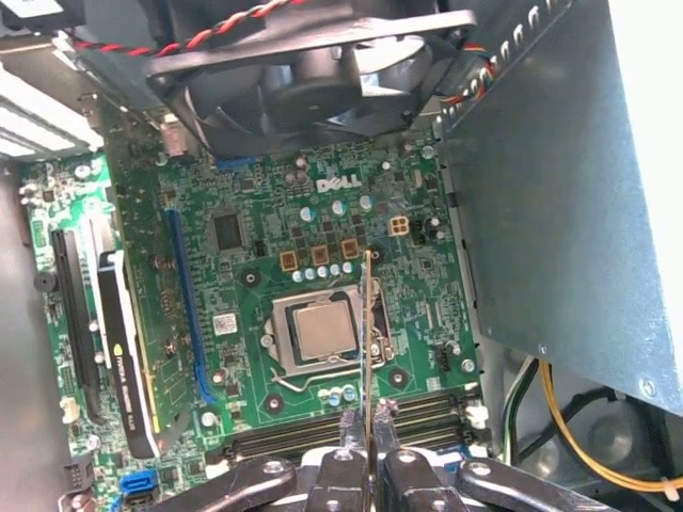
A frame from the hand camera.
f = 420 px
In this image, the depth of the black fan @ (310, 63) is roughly 5.4 in.
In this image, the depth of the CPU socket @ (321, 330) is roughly 9.7 in.
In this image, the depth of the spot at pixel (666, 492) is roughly 7.7 in.
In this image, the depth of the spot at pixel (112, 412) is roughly 9.6 in.
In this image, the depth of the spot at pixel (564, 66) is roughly 5.6 in.
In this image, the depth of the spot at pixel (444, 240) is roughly 10.2 in.
